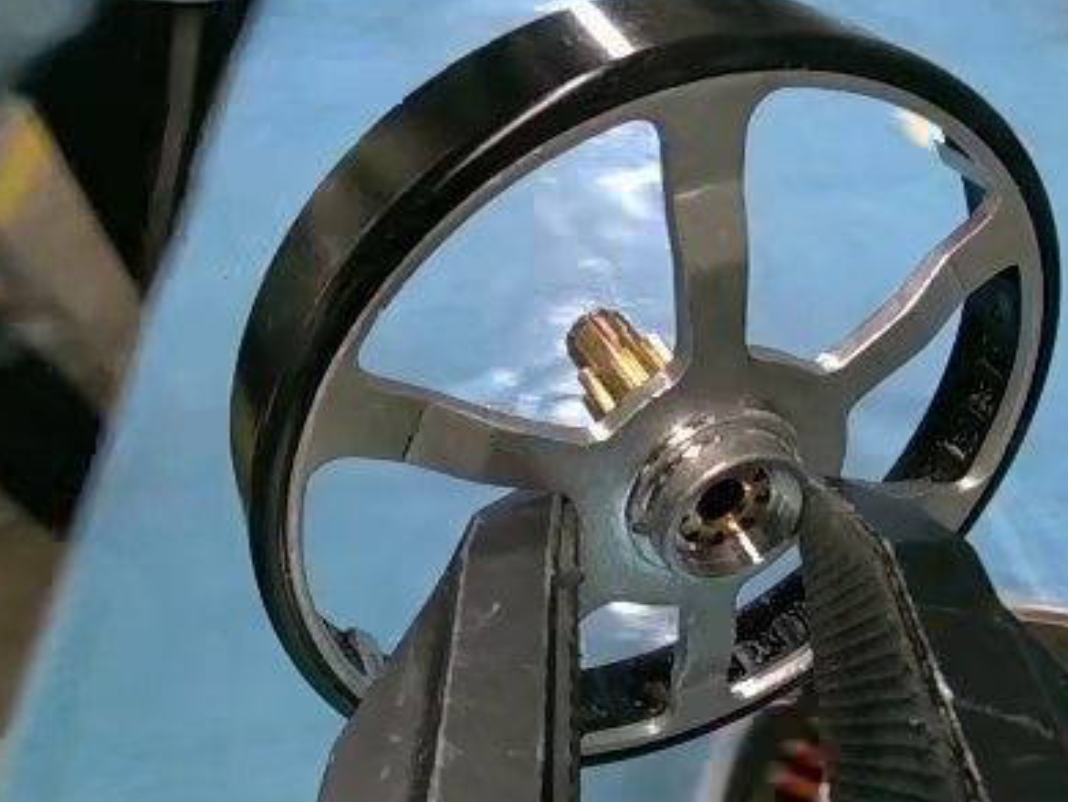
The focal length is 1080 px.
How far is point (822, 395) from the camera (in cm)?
10.8
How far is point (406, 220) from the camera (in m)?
0.083
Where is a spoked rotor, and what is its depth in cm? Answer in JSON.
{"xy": [702, 436], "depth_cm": 10.2}
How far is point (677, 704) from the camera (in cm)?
12.7
